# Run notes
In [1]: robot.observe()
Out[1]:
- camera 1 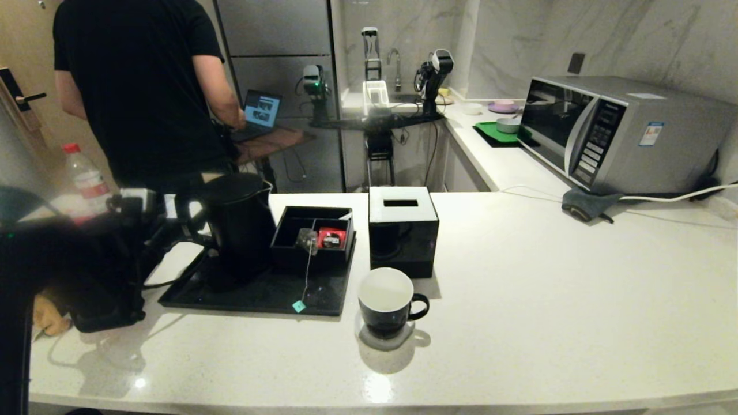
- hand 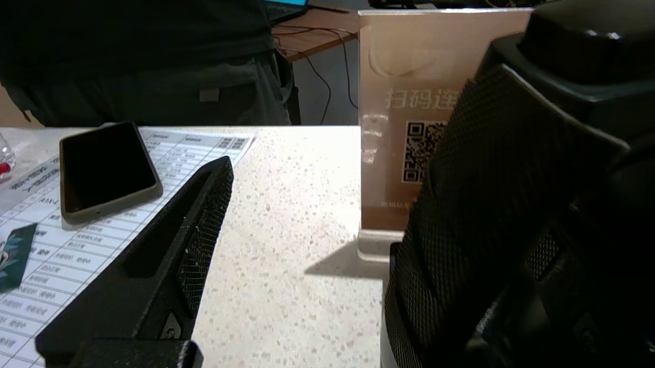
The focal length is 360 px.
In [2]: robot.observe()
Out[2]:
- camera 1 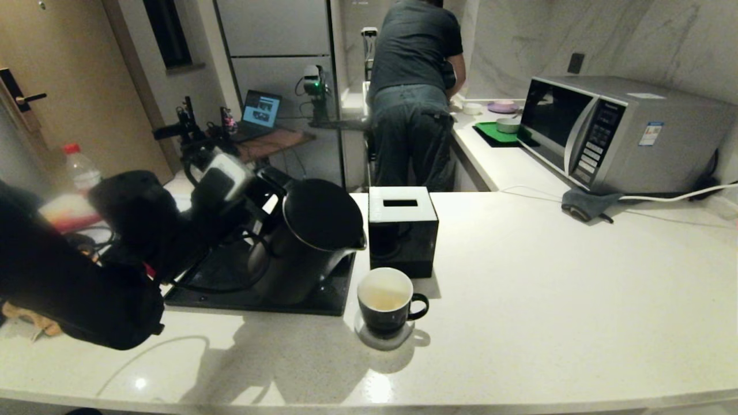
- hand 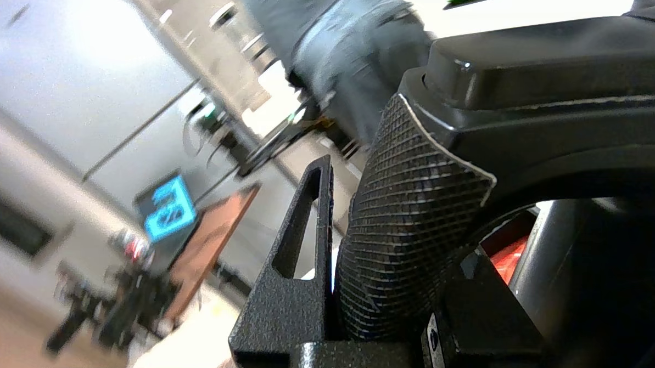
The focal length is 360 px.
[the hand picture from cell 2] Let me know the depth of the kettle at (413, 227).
about 5.7 centimetres
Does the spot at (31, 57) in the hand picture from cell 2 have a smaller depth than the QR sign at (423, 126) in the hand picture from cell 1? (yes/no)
no
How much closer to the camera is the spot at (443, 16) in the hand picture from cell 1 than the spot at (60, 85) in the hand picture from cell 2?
112.4 centimetres
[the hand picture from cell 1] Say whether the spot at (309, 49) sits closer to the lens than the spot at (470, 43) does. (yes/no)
no
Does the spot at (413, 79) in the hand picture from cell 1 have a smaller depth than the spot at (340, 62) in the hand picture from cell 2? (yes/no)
yes
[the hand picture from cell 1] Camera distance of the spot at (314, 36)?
about 90.5 centimetres
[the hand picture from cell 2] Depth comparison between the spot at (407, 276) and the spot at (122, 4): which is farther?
the spot at (122, 4)
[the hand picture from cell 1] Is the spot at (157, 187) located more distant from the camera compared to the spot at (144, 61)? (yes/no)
no
